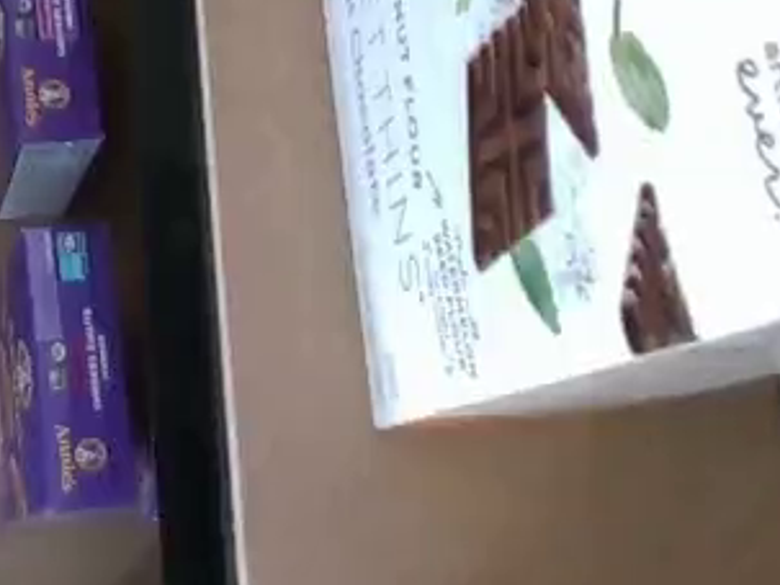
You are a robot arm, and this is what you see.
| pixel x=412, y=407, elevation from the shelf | 24 millimetres. |
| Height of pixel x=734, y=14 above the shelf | 153 millimetres. |
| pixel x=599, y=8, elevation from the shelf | 123 millimetres. |
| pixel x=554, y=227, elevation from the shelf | 98 millimetres. |
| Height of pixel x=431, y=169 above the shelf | 55 millimetres. |
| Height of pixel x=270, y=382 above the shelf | 0 millimetres. |
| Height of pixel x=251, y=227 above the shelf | 0 millimetres. |
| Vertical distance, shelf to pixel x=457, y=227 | 63 millimetres. |
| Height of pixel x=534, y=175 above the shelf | 95 millimetres. |
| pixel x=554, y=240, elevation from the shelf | 97 millimetres. |
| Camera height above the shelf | 311 millimetres. |
